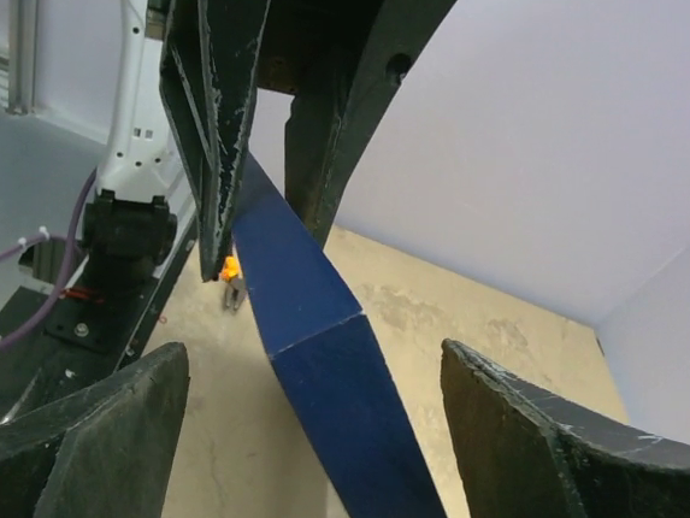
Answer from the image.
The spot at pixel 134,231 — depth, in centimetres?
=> 51 cm
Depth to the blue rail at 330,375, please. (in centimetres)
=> 9 cm
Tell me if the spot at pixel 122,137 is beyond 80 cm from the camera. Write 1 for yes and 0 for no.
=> 0
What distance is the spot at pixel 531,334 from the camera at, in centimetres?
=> 87 cm
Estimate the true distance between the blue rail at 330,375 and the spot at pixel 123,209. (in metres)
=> 0.46 m
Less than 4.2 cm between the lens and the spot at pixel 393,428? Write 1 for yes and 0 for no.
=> 0
